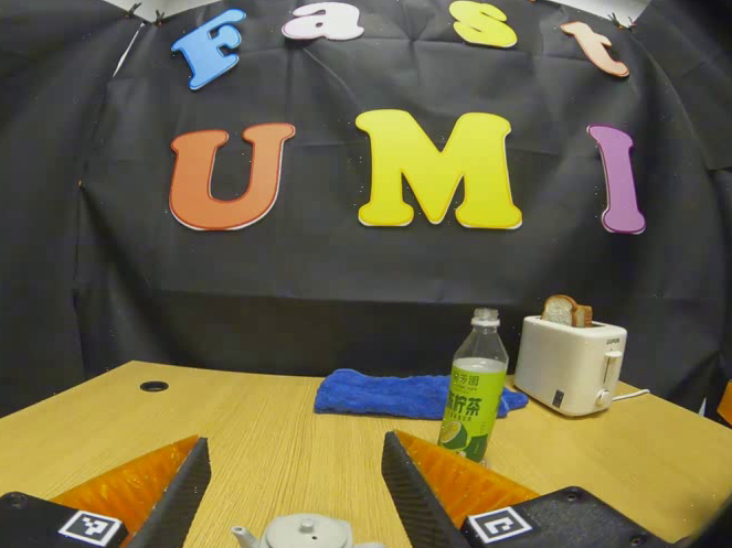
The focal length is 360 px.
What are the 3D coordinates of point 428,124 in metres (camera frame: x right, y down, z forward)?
(0.152, -0.371, 0.706)

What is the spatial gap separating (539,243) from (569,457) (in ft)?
1.562

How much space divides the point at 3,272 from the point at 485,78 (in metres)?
1.232

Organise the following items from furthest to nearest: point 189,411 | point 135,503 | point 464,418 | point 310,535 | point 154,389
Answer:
point 154,389, point 189,411, point 464,418, point 310,535, point 135,503

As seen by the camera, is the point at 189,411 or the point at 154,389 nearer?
the point at 189,411

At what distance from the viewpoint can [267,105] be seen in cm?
73.9

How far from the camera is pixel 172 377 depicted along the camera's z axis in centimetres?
59.5

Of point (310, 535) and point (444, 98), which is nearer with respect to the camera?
point (310, 535)

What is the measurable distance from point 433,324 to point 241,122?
0.674m

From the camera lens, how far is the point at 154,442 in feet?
1.091

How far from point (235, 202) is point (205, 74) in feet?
1.541

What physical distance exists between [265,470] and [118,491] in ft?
1.004

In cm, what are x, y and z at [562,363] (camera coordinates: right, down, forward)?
(32.2, 15.0, 48.5)

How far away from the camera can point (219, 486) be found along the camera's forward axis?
0.274 meters

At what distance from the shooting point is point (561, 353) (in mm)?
493

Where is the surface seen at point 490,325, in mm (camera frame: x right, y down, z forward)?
(126, 56, 334)

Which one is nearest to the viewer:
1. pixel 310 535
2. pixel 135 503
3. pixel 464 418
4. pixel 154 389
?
pixel 135 503

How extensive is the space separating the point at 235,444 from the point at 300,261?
0.426 metres

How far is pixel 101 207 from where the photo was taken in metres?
0.678

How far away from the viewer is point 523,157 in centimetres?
68.5

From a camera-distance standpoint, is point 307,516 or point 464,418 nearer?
point 307,516

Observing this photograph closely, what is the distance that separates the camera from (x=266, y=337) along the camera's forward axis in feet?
2.280

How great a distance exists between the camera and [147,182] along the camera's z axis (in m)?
0.706
